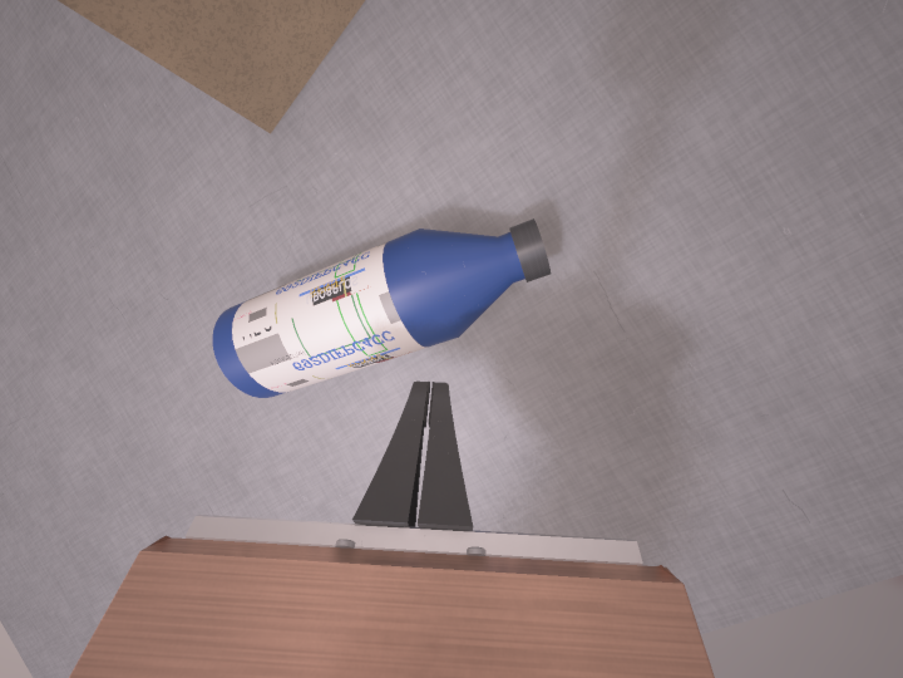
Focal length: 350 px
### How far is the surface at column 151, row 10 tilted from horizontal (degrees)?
about 90 degrees

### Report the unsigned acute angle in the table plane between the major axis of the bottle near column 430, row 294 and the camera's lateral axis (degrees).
about 19 degrees

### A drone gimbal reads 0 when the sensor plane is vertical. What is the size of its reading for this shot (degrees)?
about 75 degrees

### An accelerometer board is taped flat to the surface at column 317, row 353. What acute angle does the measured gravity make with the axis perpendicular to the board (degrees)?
about 30 degrees

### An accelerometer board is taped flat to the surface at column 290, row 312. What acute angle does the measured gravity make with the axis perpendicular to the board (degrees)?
about 18 degrees

